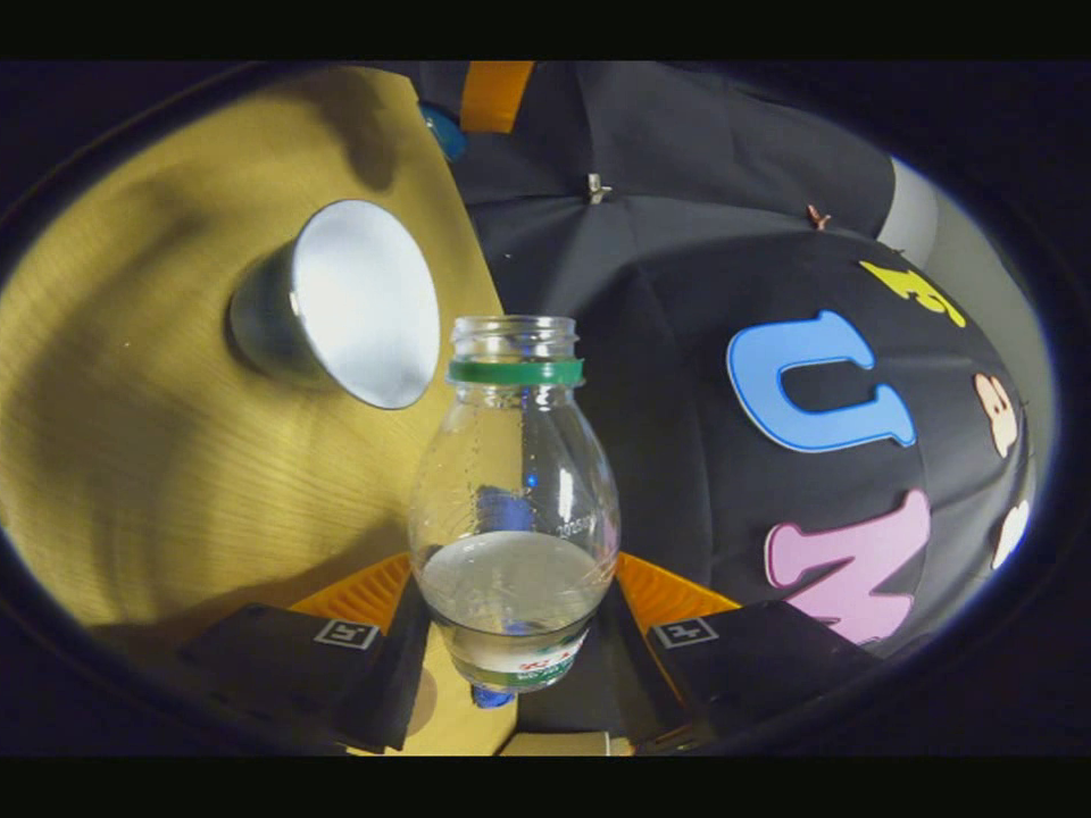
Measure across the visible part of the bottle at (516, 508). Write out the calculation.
Physical size ~ 6.0 cm
Endpoints: (410, 508), (618, 508)
Size in the image = 618 - 410 = 208 px
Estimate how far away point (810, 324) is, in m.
0.405
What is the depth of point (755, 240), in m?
0.433
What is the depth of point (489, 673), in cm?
10.2
